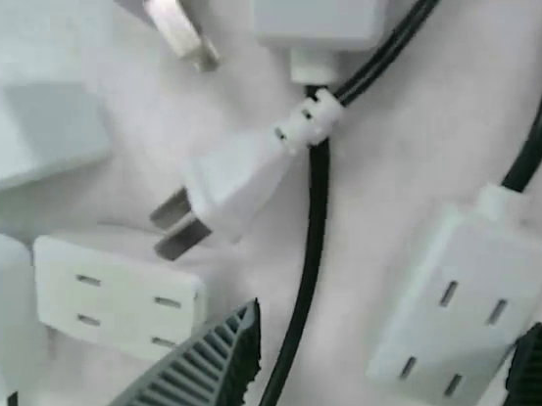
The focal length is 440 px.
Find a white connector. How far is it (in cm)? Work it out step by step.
Pixel: (465, 302)
Endpoints: (415, 399), (517, 192)
Size in the image = √((517 - 415)² + (399 - 192)²) = 231 px
True size ≈ 5.8 cm
Depth = focal length · true size / size in the image = 440 · 5.8 / 231 = 11.0 cm
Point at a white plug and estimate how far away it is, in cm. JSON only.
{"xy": [9, 341], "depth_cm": 12.9}
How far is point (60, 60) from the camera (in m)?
0.117
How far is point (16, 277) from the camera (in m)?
0.119
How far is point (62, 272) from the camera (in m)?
0.113
